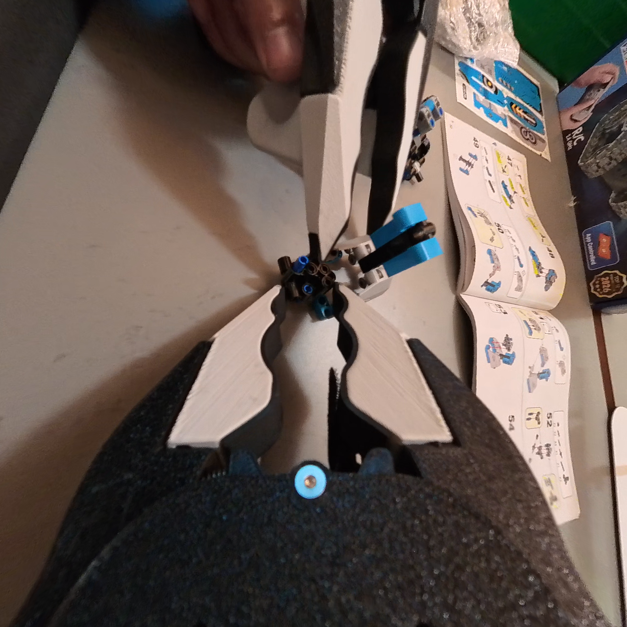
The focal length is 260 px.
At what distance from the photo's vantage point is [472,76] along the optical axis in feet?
0.96

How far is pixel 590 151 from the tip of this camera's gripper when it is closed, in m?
0.43

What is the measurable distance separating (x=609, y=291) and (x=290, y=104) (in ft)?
1.29

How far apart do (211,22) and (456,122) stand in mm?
234

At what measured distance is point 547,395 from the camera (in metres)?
0.23

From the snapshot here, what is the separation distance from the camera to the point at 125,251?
0.418ft

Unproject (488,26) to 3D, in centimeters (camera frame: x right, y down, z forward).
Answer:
(16.5, -27.1, 24.9)

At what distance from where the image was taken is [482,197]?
0.25m

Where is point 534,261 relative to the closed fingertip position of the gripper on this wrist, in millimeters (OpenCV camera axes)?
(201, -32, 86)

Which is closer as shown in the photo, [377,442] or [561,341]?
[377,442]

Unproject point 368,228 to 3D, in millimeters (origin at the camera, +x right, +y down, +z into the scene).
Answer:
(36, -56, 173)

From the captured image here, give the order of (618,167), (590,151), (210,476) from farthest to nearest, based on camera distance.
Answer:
(590,151), (618,167), (210,476)

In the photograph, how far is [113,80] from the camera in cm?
13.9

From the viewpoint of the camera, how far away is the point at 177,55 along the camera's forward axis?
15.6 cm

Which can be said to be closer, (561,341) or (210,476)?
(210,476)

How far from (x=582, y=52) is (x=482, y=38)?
0.24 metres

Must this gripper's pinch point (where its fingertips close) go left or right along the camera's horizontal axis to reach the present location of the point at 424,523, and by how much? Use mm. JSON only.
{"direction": "right", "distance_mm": 20}

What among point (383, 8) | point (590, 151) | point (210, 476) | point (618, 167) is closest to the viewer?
point (210, 476)

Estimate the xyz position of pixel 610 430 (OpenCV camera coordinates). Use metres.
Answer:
(0.313, 0.123, 0.277)

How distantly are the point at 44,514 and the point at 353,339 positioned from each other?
0.14 meters

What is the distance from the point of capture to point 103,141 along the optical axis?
0.13m

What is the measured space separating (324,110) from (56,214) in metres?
0.13

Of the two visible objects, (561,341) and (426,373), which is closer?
(426,373)

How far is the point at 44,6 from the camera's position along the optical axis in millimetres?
119

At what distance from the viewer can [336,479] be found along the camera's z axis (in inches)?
2.05

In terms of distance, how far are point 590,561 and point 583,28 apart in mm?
590

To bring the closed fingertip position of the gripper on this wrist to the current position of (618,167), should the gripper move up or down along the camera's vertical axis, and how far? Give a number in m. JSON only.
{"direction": "up", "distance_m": 0.152}
